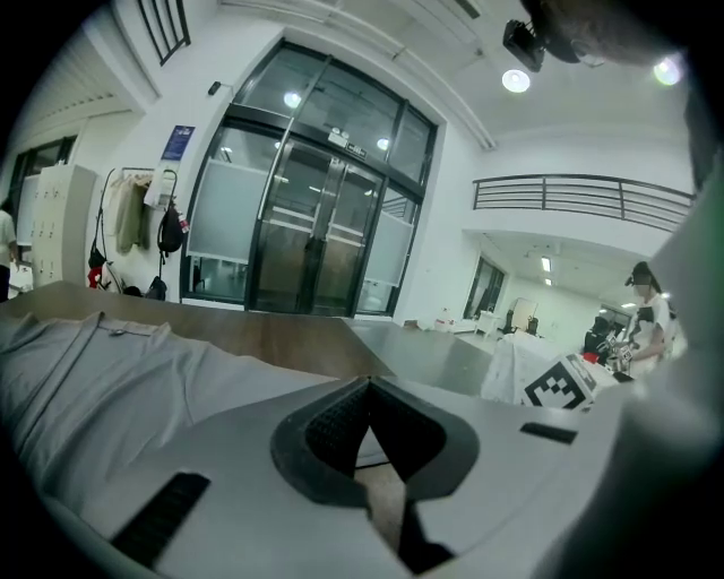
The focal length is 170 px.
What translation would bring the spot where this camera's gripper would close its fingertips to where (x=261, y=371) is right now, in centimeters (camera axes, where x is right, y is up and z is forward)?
(-19.1, -8.8, 15.1)

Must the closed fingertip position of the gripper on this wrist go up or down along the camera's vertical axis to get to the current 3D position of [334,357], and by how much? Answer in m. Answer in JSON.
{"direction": "down", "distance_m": 0.100}

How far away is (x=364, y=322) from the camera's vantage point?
2.872 meters

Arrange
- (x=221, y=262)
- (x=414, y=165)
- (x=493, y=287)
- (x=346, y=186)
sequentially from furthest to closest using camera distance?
(x=493, y=287), (x=414, y=165), (x=346, y=186), (x=221, y=262)

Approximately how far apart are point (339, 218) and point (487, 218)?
2895 millimetres

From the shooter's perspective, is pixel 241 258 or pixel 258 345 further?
pixel 241 258

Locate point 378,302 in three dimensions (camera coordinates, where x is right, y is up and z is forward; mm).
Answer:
(256, -206, 3254)

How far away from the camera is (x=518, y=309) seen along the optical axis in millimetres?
5109

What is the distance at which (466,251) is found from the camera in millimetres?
3562

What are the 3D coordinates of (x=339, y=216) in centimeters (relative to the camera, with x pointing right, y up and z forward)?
(-36.9, 110.9, 238.2)

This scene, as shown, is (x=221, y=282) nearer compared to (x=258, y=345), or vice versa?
(x=258, y=345)

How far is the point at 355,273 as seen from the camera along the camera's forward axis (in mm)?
2762

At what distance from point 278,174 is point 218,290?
5.696 feet

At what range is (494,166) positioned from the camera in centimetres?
278.2

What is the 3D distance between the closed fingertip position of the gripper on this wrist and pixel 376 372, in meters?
0.281

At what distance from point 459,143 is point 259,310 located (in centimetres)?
503.1

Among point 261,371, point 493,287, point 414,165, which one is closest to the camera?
point 261,371

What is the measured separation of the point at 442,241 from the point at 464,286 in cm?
146.4

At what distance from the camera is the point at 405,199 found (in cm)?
291.2

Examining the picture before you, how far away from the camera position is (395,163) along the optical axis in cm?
261.0

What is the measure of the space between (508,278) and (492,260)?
195.7 centimetres

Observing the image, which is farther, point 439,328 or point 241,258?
point 439,328

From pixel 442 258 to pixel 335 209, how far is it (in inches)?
88.06

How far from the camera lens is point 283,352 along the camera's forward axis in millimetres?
342

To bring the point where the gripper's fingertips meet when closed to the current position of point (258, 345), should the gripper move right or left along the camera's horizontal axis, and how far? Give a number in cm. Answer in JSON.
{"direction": "left", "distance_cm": 24.3}

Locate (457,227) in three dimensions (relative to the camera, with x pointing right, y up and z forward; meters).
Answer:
(1.941, 1.346, 3.219)

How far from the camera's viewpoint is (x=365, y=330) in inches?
100.87
